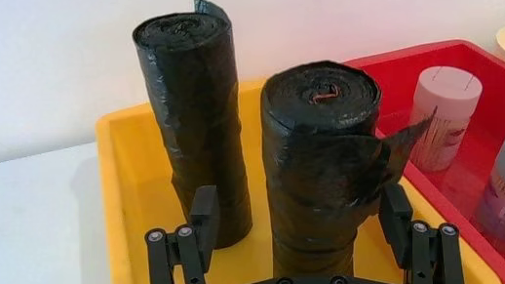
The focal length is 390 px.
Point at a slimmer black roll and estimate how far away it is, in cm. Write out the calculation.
Location: (192, 121)
Endpoints: (162, 135), (238, 115)
Size in pixels = sqrt((238 - 162)^2 + (135 - 115)^2) = 79 px
Actual size ≈ 4.4 cm
Depth = focal length * actual size / size in pixels = 390 * 4.4 / 79 = 21.7 cm
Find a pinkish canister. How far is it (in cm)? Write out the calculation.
Location: (446, 116)
Endpoints: (411, 110), (467, 127)
Size in pixels = sqrt((467 - 411)^2 + (127 - 110)^2) = 59 px
Actual size ≈ 4.7 cm
Depth = focal length * actual size / size in pixels = 390 * 4.7 / 59 = 31.1 cm
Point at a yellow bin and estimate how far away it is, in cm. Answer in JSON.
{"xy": [122, 199], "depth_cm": 23.7}
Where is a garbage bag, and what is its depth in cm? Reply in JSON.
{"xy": [322, 155], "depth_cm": 14.0}
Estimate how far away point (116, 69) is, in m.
0.368
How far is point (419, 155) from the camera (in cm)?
34.2
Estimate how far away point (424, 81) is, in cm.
31.1
